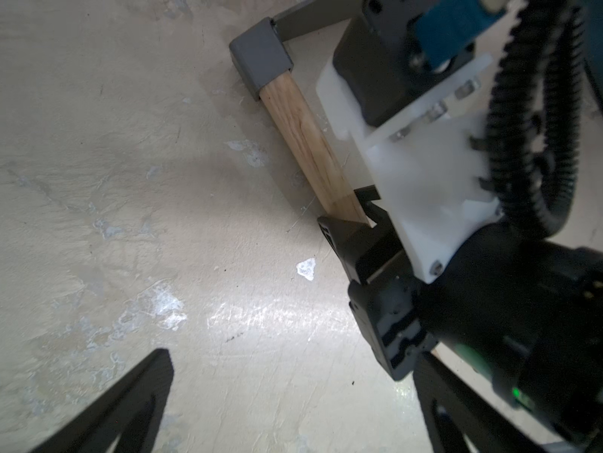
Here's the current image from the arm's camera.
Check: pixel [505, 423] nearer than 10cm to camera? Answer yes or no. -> yes
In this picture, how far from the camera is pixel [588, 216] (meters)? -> 0.284m or so.
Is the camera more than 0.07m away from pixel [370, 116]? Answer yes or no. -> yes
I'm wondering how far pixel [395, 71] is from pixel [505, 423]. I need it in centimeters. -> Best guess: 9.3cm.
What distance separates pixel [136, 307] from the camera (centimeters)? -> Roughly 17.6cm from the viewpoint.
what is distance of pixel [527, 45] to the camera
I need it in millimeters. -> The camera is 63mm from pixel [527, 45].
